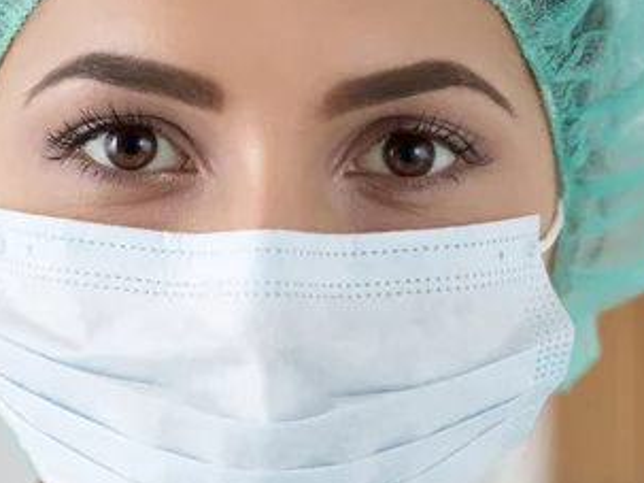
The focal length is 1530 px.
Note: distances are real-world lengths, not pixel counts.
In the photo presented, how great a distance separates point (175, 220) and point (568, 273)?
12.2 inches

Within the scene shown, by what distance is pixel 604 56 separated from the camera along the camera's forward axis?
1.05m

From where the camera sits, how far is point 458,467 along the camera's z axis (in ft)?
3.16

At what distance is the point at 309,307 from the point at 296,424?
2.7 inches

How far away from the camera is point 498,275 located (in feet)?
3.14

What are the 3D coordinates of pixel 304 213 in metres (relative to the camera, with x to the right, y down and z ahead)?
(-0.01, -0.02, 0.90)

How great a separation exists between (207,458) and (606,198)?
39 centimetres

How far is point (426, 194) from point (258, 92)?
139mm

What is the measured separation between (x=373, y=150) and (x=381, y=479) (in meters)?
0.20

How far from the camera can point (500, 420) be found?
0.98 metres

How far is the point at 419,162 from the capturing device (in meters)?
0.95

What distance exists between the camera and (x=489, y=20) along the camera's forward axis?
97 cm

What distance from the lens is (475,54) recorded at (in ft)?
3.09

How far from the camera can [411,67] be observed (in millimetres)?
902

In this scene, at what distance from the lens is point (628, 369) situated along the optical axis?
2.76m

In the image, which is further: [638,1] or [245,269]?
[638,1]

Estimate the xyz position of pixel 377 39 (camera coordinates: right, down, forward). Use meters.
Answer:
(0.03, -0.12, 0.89)

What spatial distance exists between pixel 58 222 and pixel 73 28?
12 cm

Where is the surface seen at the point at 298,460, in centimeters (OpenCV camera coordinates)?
(-1, 13, 90)
